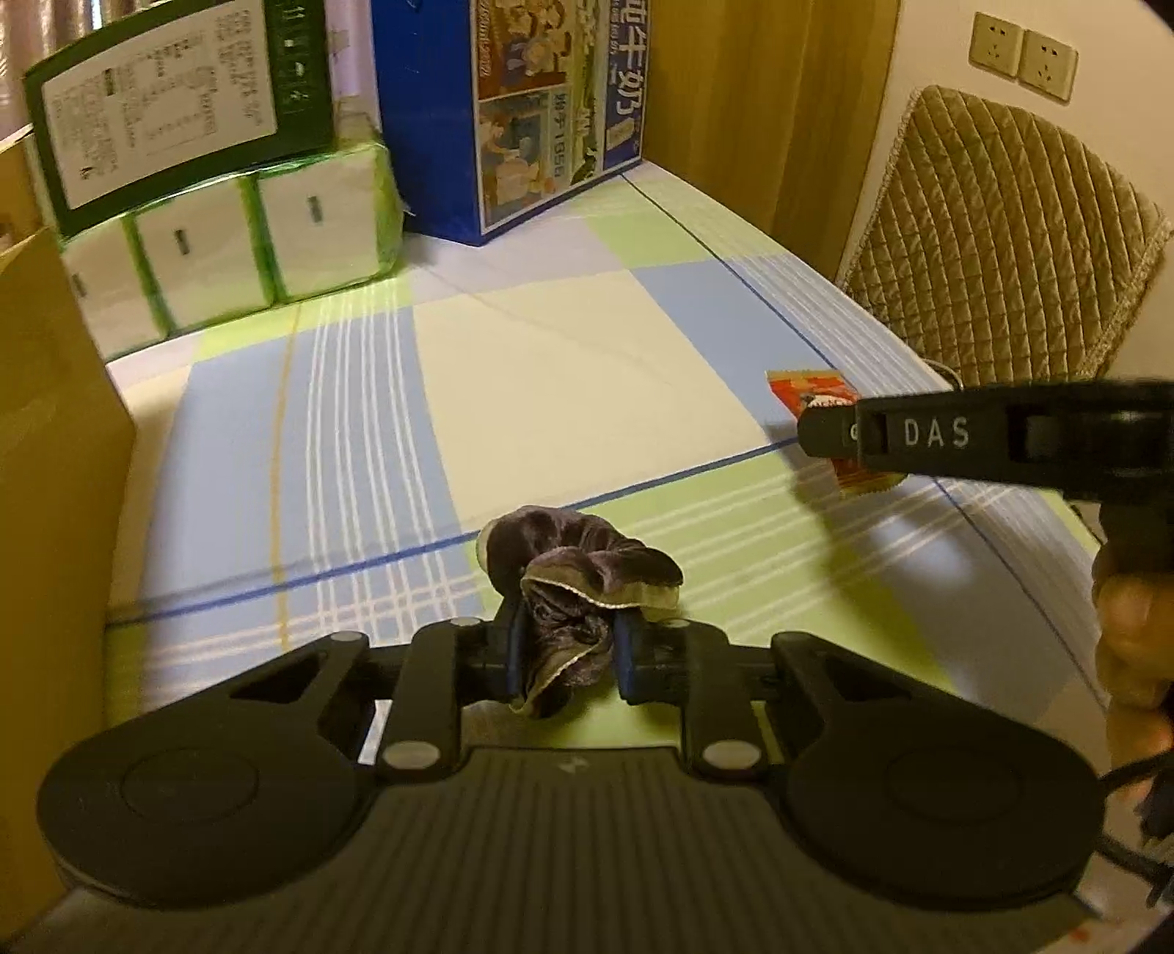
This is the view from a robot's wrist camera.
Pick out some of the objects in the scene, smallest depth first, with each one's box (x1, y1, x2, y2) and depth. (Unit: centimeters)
- red snack packet: [767, 371, 904, 497]; 21.5 cm
- blue milk carton box: [371, 0, 649, 244]; 32.1 cm

